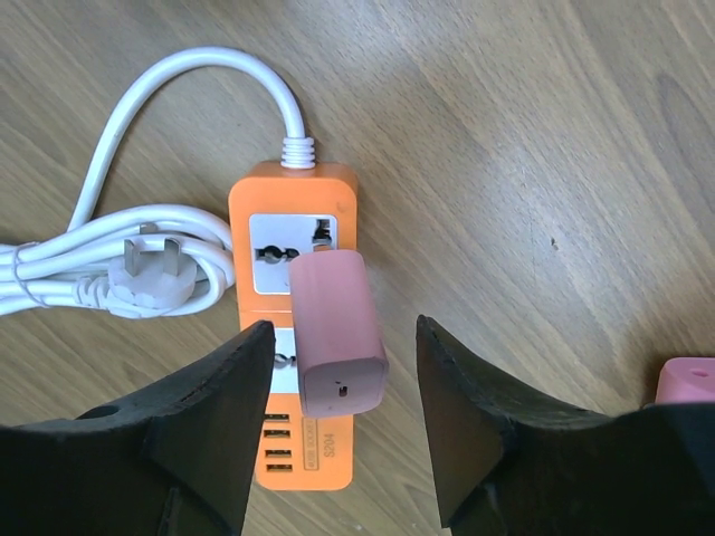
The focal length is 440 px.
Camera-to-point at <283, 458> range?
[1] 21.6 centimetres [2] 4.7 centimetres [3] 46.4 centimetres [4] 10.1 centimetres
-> [1]
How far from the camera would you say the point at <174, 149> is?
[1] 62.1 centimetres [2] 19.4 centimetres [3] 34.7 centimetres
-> [2]
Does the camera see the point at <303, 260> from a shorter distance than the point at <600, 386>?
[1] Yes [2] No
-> [1]
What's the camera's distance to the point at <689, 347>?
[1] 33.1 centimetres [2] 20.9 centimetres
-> [2]
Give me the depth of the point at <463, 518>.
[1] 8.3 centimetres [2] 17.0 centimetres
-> [1]
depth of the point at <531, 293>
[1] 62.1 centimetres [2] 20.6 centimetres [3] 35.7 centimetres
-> [2]
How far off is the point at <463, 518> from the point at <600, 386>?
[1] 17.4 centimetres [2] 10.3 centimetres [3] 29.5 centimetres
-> [1]
